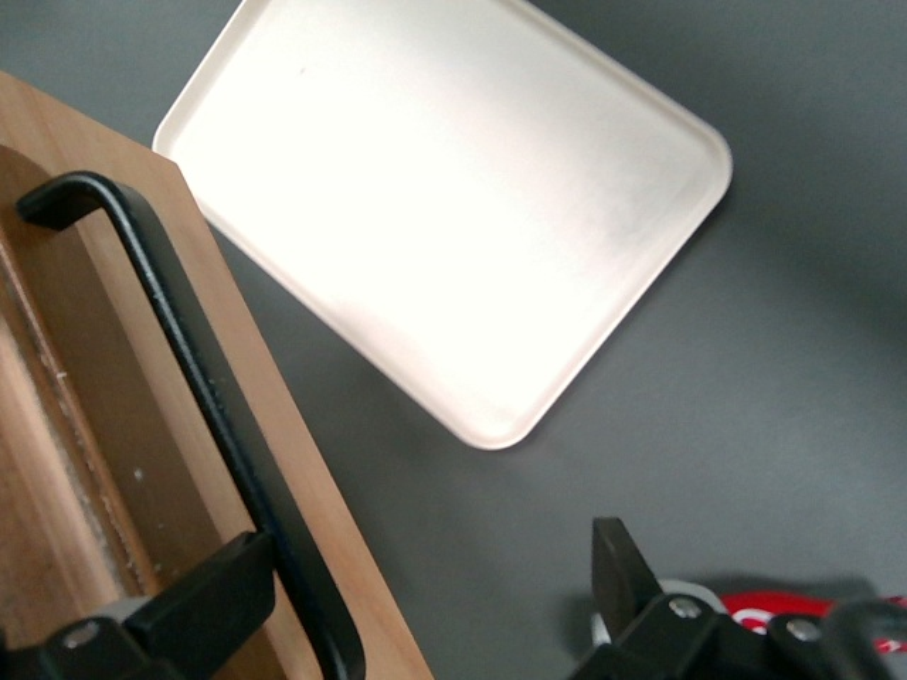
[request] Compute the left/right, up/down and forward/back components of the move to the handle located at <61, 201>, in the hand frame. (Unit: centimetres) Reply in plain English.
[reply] Travel 10.8 cm left, 9.3 cm up and 1.7 cm forward.
